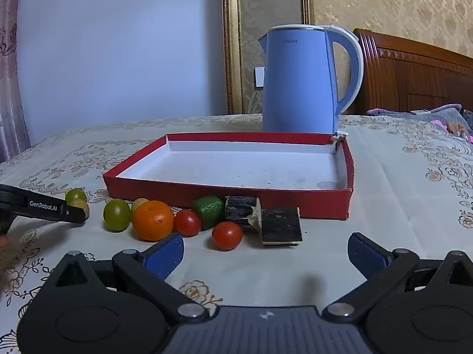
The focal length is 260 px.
[request] On the image's horizontal axis, does the red cherry tomato near (226, 234) fall left or right of the tall blue kettle?
[reply] Left
[request] Does the red cherry tomato near (226, 234) span more than 12 mm in width? Answer yes or no.
[reply] Yes
[request] Left or right: which way does the red cherry tomato near (226, 234) travel to reach the red box near (309, 169) in this shot?
[reply] Right
[request] To end up at the red cherry tomato near (226, 234), does the tall blue kettle have to move farther from the camera or closer to it?
[reply] Closer
[request] If the gripper picked up the red box near (309, 169), would it bring it closer to the camera or farther from the camera to place it at the red cherry tomato near (226, 234)?
[reply] Closer
